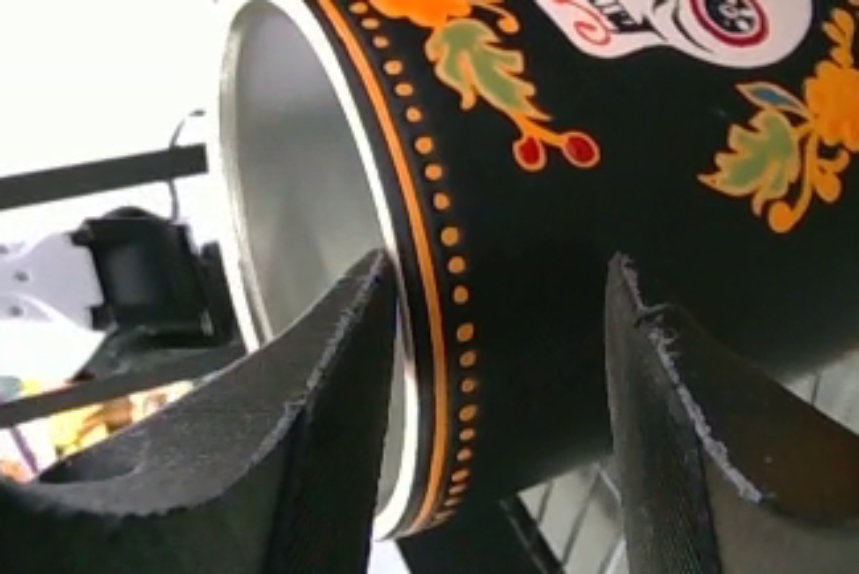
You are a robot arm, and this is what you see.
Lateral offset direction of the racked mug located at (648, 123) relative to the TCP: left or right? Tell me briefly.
Right for the racked mug located at (648, 123).

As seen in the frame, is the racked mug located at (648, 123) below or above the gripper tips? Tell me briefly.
The racked mug located at (648, 123) appears above the gripper tips in the frame.

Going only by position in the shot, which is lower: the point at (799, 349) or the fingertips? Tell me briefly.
The point at (799, 349) is lower in the shot.

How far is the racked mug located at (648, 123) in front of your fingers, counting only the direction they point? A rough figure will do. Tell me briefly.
Something like 1 inch.

